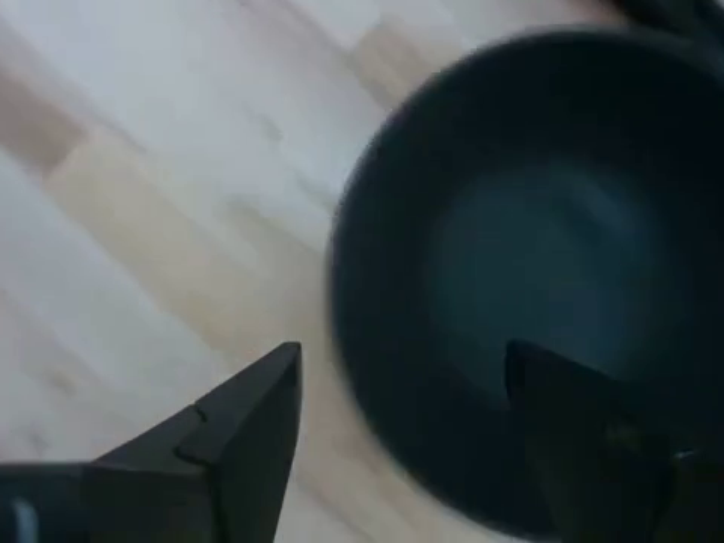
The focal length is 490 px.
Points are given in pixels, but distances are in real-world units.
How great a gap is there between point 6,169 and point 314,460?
7.10 inches

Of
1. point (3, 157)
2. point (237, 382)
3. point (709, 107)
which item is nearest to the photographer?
point (237, 382)

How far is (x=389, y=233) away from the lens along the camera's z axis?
6.50 inches

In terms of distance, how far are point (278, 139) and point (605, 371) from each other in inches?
6.46

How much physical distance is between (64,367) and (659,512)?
0.22 m

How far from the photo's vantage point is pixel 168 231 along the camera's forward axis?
207 millimetres

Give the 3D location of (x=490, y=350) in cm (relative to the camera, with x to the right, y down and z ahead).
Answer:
(5.2, 3.2, 19.5)

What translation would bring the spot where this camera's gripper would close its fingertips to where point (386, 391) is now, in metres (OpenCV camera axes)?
(-0.002, 0.019, 0.046)

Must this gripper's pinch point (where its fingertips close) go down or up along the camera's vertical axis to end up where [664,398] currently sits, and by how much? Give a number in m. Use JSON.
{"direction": "down", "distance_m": 0.028}

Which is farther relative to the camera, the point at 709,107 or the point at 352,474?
the point at 352,474

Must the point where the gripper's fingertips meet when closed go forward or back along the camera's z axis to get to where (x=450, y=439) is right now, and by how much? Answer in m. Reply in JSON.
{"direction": "forward", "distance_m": 0.054}

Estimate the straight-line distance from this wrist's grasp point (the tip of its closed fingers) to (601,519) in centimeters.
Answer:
4.8

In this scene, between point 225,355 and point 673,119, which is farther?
point 225,355

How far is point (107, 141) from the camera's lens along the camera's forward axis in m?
0.20

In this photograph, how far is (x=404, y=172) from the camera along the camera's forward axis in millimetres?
153

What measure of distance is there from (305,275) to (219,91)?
8.6 cm

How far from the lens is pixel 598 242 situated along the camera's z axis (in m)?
0.19

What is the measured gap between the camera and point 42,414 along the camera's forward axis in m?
0.20

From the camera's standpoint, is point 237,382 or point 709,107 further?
point 709,107

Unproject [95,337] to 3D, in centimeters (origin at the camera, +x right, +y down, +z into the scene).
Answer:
(-11.3, 2.8, 20.6)

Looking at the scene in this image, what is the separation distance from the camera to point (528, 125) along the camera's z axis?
6.51 inches

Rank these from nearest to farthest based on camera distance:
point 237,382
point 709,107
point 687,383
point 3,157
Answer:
point 237,382, point 709,107, point 687,383, point 3,157

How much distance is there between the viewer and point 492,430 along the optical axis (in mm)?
179

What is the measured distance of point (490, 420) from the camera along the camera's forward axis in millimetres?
184

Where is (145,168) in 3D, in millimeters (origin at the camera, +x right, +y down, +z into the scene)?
(-92, -44, 206)

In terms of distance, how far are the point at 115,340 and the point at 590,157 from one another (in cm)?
20.2
